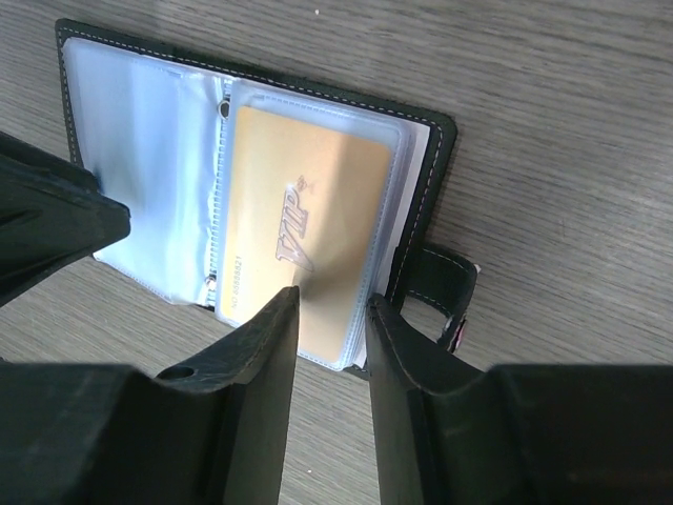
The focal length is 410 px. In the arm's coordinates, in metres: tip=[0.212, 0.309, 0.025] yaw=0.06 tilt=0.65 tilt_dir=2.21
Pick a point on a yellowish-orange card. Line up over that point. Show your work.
Yellowish-orange card: pixel (307, 181)
Where the gripper would land: (330, 301)
Gap right in the picture ≈ -0.007 m
Gap up in the picture ≈ 0.044 m
Picture right, in the arm's axes = (cos(yaw), sin(yaw)) = (cos(0.06), sin(0.06)) = (0.998, 0.060)
Picture up, in the arm's axes = (-sin(yaw), cos(yaw)) = (-0.060, 0.998)
Move = gap right × picture right + gap up × picture up = -0.007 × (0.998, 0.060) + 0.044 × (-0.060, 0.998) = (-0.010, 0.043) m
Target = tip + move = (0.212, 0.309) + (-0.010, 0.043) = (0.202, 0.352) m
Distance to move = √((-0.010)² + 0.043²) = 0.044 m
Lined up already (within 0.02 m)? 0.044 ≥ 0.02, so no
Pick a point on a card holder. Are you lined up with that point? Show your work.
Card holder: pixel (263, 181)
Where the gripper would land: (330, 301)
Gap right in the picture ≈ -0.024 m
Gap up in the picture ≈ 0.043 m
Picture right, in the arm's axes = (cos(yaw), sin(yaw)) = (cos(0.06), sin(0.06)) = (0.998, 0.060)
Picture up, in the arm's axes = (-sin(yaw), cos(yaw)) = (-0.060, 0.998)
Move = gap right × picture right + gap up × picture up = -0.024 × (0.998, 0.060) + 0.043 × (-0.060, 0.998) = (-0.027, 0.041) m
Target = tip + move = (0.212, 0.309) + (-0.027, 0.041) = (0.185, 0.350) m
Distance to move = √((-0.027)² + 0.041²) = 0.049 m
Lined up (within 0.02 m)? 0.049 ≥ 0.02, so no
